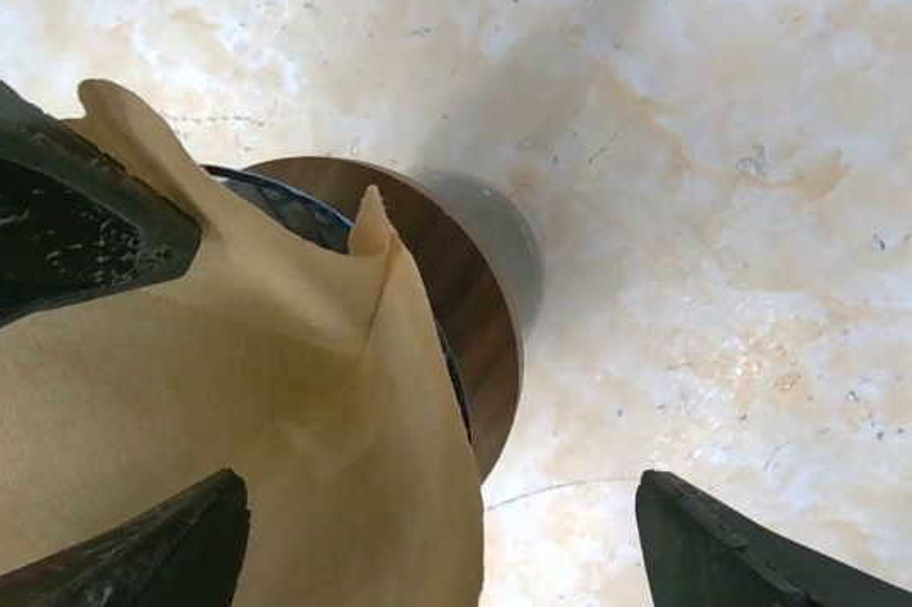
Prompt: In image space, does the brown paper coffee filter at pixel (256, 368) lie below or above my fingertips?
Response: In the 2D image, the brown paper coffee filter at pixel (256, 368) is above the fingertips.

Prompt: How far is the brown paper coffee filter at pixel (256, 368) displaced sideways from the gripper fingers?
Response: The lateral offset of the brown paper coffee filter at pixel (256, 368) from the gripper fingertips is 0.035 meters to the left.

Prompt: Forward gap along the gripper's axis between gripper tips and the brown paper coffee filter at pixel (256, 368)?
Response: Depth-wise, along the approach, the brown paper coffee filter at pixel (256, 368) lies in front of the fingers by 0.010 meters.

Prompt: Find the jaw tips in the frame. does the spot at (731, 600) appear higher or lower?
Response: The spot at (731, 600) is lower in the frame.

